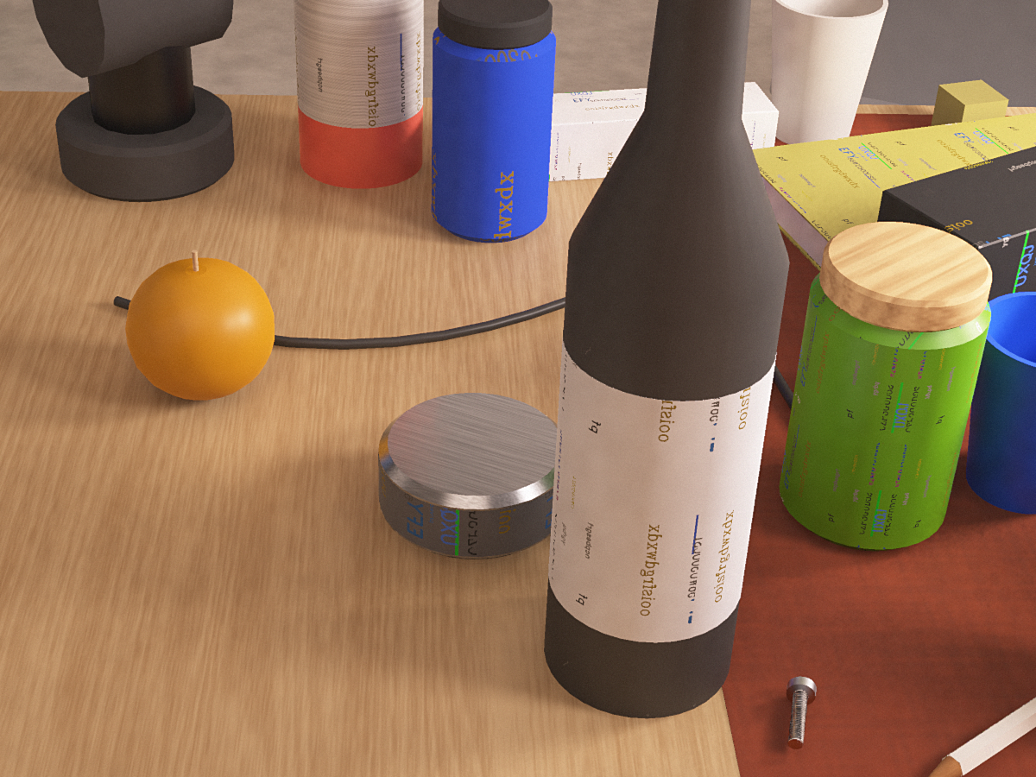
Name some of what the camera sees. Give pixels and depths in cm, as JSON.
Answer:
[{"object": "jar", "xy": [885, 384], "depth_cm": 67.7}, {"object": "bolt", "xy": [799, 700], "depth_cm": 64.3}]

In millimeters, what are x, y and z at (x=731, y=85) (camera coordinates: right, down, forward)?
(67, -95, 523)

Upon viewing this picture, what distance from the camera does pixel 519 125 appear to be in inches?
35.67

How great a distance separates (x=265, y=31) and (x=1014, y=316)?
2464 millimetres

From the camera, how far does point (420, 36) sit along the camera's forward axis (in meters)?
0.974

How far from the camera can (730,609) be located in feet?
2.078

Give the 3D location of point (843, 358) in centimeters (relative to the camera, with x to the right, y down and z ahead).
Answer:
(13.4, -1.2, 68.1)

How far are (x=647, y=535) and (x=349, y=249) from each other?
39.6cm

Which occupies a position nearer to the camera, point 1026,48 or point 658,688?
point 658,688

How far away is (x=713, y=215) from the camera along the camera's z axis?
0.534 metres

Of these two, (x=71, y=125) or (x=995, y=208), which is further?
(x=71, y=125)

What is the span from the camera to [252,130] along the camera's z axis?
3.477 ft

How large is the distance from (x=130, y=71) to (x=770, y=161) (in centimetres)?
38.0

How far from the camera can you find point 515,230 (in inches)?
37.13

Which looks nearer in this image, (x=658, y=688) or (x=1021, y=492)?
(x=658, y=688)

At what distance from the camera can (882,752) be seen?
63.3 centimetres

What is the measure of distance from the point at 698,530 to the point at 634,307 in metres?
0.096

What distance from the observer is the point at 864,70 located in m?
1.041
